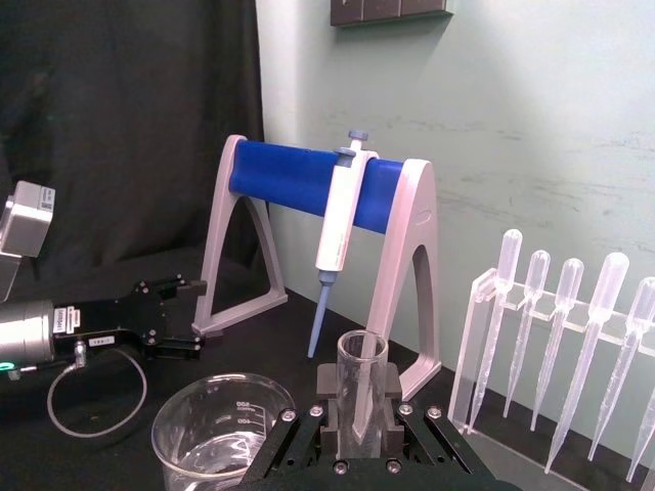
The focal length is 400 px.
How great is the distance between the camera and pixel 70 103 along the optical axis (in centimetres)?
66.8

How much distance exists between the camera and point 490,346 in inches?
13.84

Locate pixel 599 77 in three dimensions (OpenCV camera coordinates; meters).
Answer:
(0.393, -0.245, 0.576)

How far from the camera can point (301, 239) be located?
3.729 feet

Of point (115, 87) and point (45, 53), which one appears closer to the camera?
point (45, 53)

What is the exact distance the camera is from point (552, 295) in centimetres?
32.7

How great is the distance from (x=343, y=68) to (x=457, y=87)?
0.276 metres

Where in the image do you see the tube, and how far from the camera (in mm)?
[360,382], 133 mm

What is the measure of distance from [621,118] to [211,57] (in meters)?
0.723

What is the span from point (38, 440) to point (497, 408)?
1.580 ft

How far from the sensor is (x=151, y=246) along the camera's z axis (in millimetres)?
841

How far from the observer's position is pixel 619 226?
0.605 m

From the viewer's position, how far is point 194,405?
0.304 metres

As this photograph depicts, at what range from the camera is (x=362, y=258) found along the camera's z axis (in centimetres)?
99.2

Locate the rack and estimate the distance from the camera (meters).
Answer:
(407, 217), 0.361 meters

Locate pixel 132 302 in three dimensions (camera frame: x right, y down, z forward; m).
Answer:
(-0.198, 0.057, 0.409)

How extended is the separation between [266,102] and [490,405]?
91.1 centimetres

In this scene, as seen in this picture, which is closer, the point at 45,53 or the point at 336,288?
the point at 45,53

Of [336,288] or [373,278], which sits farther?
[336,288]
